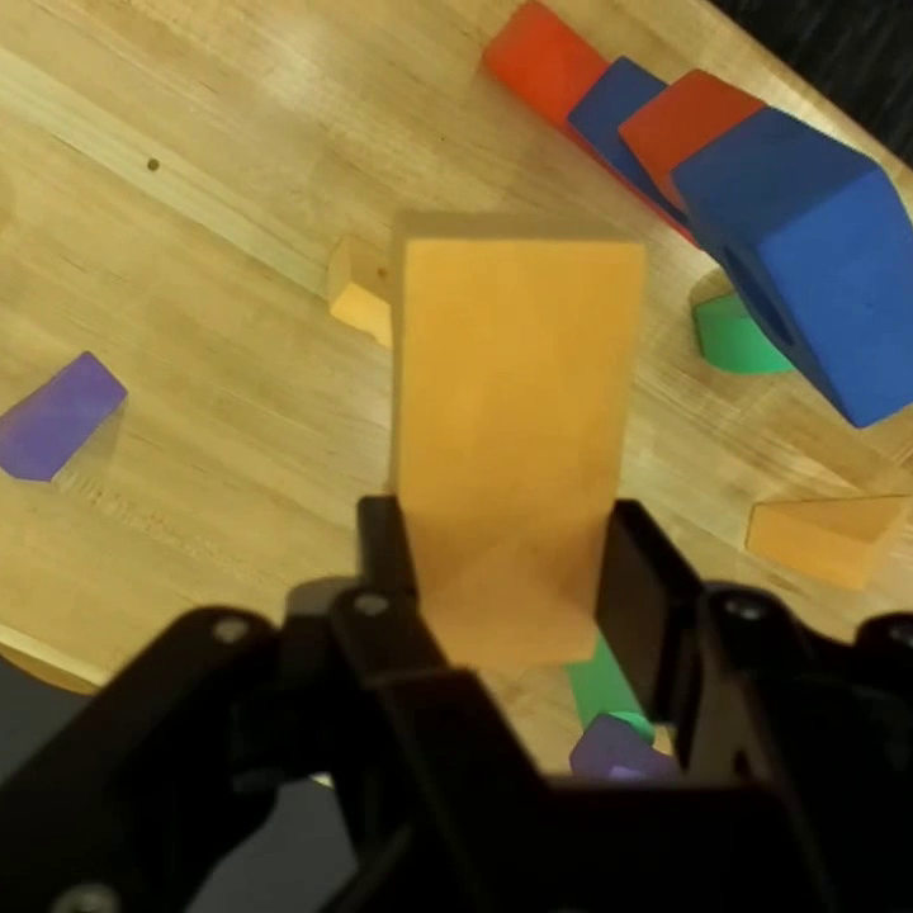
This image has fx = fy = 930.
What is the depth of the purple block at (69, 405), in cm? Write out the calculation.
Actual size ~ 9.0 cm
Edge pixels: (2, 467), (108, 371)
Apparent size = sqrt((108 - 2)**2 + (467 - 371)**2) = 143 px
Depth = focal length * actual size / apparent size = 930 * 9.0 / 143 = 58.5 cm
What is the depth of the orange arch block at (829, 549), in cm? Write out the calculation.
Actual size ~ 5.4 cm
Edge pixels: (827, 501), (832, 583)
Apparent size = sqrt((832 - 827)**2 + (583 - 501)**2) = 82 px
Depth = focal length * actual size / apparent size = 930 * 5.4 / 82 = 61.2 cm
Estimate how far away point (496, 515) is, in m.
0.163
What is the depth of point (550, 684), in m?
0.715
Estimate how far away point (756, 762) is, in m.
0.093
